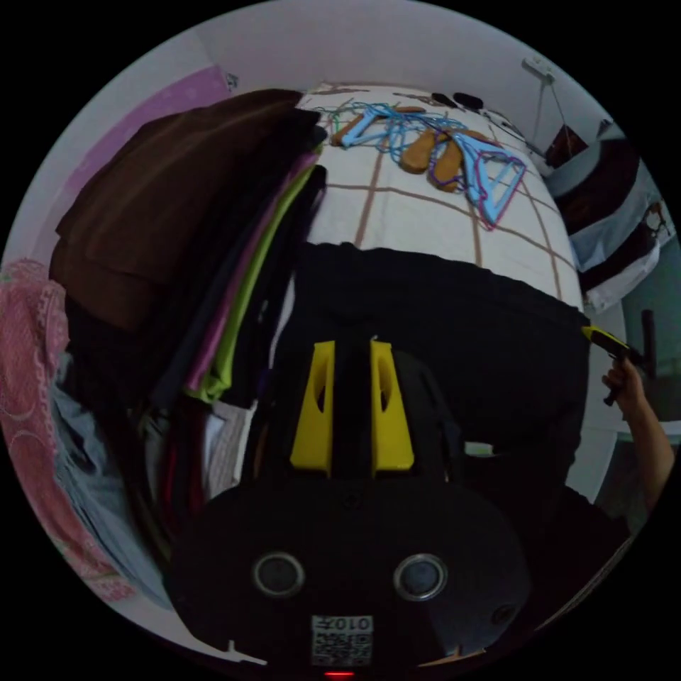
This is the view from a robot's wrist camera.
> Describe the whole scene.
A wide fisheye view shows a bed with a white sheet marked by brown lines, with a black garment spread out in front of a gripper. Folded clothes in brown, black, green, purple and other colours are piled on the left, while blue and purple hangers and tan sole-shaped items lie towards the far end. On the right, a person's hand holds another black and yellow tool.
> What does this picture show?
A gripper with yellow jaws is held over a dark garment on a bed, with piles of folded clothes to the left and hangers further back.
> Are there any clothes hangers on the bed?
Yes, there are.
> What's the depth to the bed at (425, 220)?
12.2 inches.
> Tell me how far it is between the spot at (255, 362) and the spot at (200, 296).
5.1 inches.
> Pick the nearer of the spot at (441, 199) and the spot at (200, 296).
The spot at (200, 296).
